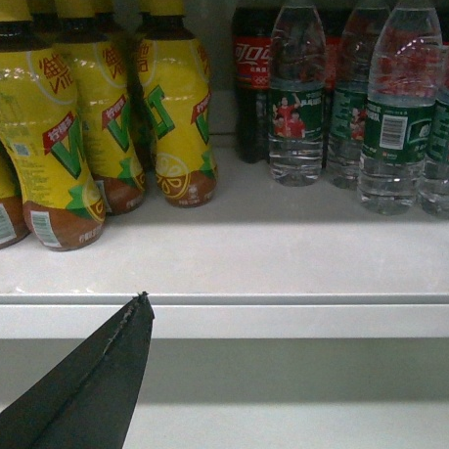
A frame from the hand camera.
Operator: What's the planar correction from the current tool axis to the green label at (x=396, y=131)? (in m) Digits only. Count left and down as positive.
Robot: [-0.107, 0.042]
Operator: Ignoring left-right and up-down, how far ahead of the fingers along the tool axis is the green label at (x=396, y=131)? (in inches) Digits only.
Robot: 11.3
